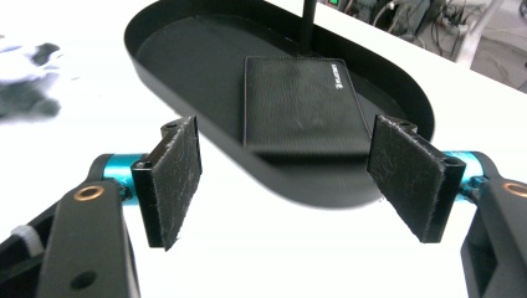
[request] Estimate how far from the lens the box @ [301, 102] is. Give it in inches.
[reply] 9 inches
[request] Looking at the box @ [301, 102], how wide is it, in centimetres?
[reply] 9 centimetres
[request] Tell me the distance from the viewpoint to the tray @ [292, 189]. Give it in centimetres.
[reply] 17 centimetres
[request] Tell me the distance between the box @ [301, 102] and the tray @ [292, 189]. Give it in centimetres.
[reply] 8 centimetres
